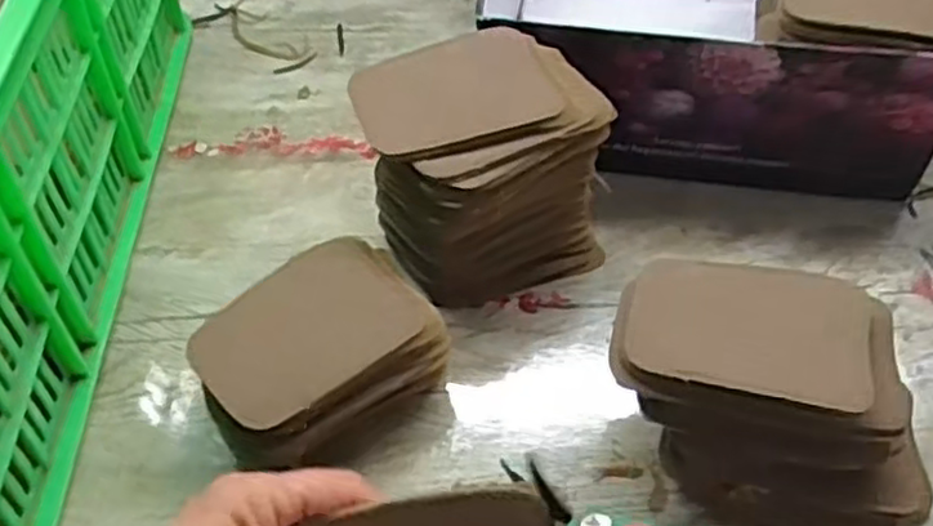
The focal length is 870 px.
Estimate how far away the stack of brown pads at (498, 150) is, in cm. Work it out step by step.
Opposite edges: (478, 30), (478, 306)
Physical span ~ 17.4 cm
Apparent span = 306 - 30 = 276 px
Depth = focal length * physical span / apparent span = 870 * 17.4 / 276 = 54.8 cm
